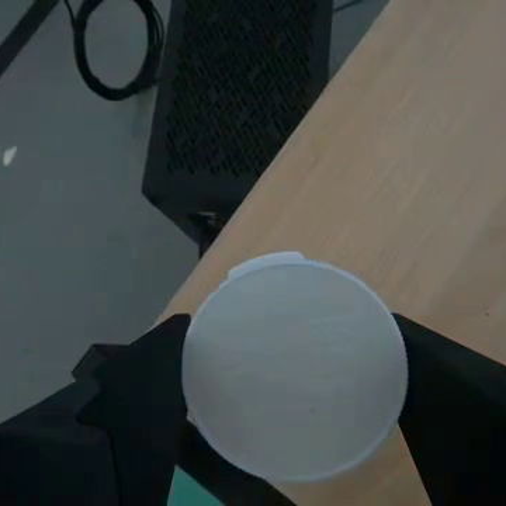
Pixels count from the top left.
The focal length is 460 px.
Would you say the white cap seen at (294,368) is narrower than 1.8 cm? Answer yes or no.
no
Toward the black box seen at (242,97) in the image: is the white cap seen at (294,368) moved up or down?
up
Is the black box seen at (242,97) supposed to come closer to the camera or go farther from the camera to get to the white cap seen at (294,368)?
closer
